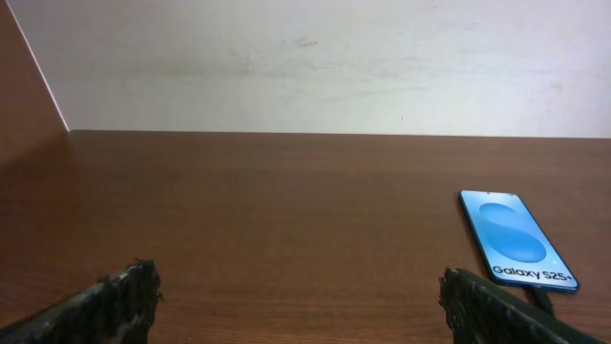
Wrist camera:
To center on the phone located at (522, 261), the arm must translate right.
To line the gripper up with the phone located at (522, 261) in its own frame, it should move 22.4cm to the right and 14.9cm down.
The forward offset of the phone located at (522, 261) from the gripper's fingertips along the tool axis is 17.4cm.
